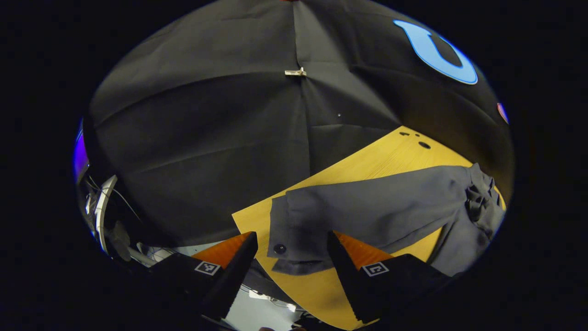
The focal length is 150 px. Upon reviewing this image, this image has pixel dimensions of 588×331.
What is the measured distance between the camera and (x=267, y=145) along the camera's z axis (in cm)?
60.5

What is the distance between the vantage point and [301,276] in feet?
0.434

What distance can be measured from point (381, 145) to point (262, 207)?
0.406 metres

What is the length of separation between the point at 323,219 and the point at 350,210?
4.9cm

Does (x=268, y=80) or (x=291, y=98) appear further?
(x=291, y=98)

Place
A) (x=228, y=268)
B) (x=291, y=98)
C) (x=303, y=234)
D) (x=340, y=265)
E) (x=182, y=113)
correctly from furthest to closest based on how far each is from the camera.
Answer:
1. (x=291, y=98)
2. (x=182, y=113)
3. (x=303, y=234)
4. (x=340, y=265)
5. (x=228, y=268)

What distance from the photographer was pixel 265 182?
70.5 centimetres

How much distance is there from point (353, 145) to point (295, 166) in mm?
312

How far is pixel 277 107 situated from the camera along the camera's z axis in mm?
538

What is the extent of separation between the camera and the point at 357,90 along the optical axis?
1.705 ft

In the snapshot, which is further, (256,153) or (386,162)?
(256,153)

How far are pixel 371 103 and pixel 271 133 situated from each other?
0.475m

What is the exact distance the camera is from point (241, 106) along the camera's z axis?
470 millimetres

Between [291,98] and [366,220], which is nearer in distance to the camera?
[366,220]

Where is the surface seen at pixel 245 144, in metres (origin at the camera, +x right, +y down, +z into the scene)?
(-0.191, -0.108, 0.560)

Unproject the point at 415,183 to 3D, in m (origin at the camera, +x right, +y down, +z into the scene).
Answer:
(0.267, 0.037, 0.238)

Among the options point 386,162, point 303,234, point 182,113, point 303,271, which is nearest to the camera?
point 303,271

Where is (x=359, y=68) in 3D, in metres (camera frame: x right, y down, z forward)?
(0.290, -0.497, 0.450)

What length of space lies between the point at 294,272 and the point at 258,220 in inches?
4.21

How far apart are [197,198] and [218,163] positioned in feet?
0.790

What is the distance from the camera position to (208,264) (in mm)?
63

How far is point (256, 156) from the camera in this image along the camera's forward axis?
2.007ft

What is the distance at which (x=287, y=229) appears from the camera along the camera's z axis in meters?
0.178
